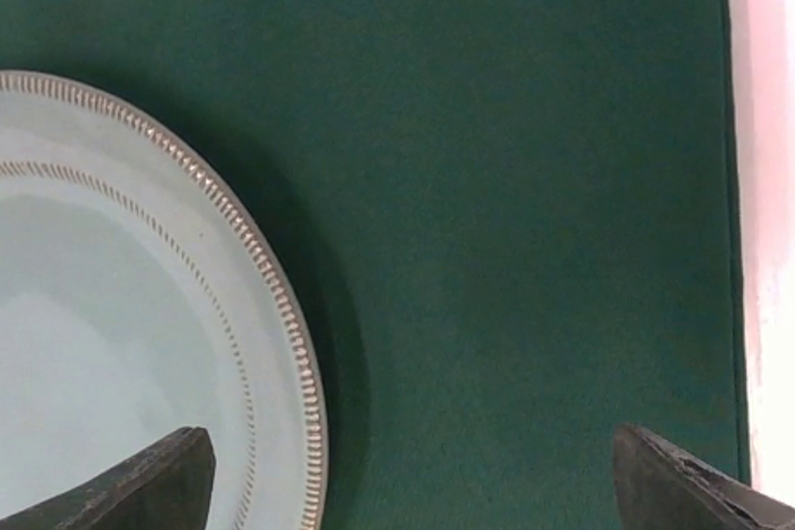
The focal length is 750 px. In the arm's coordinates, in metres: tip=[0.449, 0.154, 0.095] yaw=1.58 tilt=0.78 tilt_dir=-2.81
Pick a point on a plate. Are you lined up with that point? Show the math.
Plate: pixel (32, 355)
Going straight down, the gripper lands at: (486, 373)
Offset right in the image ≈ -0.164 m
Offset up in the image ≈ -0.002 m
Image right, in the arm's axes = (cos(yaw), sin(yaw)) = (cos(1.58), sin(1.58)) = (-0.009, 1.000)
Image up, in the arm's axes = (-sin(yaw), cos(yaw)) = (-1.000, -0.009)
Move = offset right × image right + offset up × image up = -0.164 × (-0.009, 1.000) + (-0.002) × (-1.000, -0.009) = (0.003, -0.164) m
Target = tip + move = (0.449, 0.154) + (0.003, -0.164) = (0.452, -0.010) m
Length of the move = √(0.003² + (-0.164)²) = 0.164 m
Lined up (within 0.02 m)? 0.164 ≥ 0.02, so no
